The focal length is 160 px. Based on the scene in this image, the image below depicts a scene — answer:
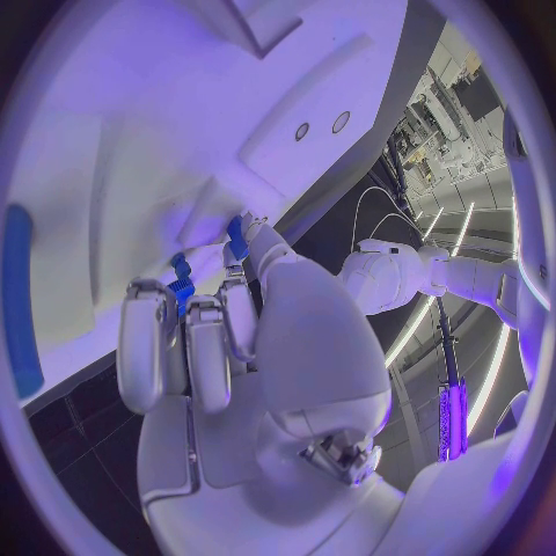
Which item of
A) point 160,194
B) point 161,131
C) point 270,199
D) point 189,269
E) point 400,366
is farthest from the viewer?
point 400,366

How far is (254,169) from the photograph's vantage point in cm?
9.7

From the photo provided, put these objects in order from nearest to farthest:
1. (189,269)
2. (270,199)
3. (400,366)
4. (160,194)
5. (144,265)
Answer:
(160,194)
(144,265)
(189,269)
(270,199)
(400,366)

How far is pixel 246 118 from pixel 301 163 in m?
0.08

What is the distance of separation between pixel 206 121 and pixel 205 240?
3.54 inches

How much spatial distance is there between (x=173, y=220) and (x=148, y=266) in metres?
0.04

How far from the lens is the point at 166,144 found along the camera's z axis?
1.87 inches

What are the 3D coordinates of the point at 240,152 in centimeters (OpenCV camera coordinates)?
(-2.0, -6.0, 8.2)

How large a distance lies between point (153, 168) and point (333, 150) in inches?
6.89

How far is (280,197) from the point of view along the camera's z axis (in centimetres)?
17.6

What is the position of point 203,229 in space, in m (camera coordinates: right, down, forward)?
(-0.056, -0.031, 0.117)

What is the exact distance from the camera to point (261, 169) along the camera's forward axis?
0.10m

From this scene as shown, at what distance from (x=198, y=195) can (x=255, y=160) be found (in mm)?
40

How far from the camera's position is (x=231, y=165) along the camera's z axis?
0.09m

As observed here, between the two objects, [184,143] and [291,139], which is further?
[291,139]

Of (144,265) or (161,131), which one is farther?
(144,265)

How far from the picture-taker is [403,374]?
2037 millimetres

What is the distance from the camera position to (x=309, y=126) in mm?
92

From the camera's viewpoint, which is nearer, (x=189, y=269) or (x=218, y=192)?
(x=218, y=192)

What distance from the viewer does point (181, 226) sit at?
96 millimetres

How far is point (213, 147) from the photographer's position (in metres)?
0.07

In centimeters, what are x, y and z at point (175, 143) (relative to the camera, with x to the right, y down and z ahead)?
(-4.2, -4.7, 5.0)

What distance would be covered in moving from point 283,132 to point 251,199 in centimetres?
6.1
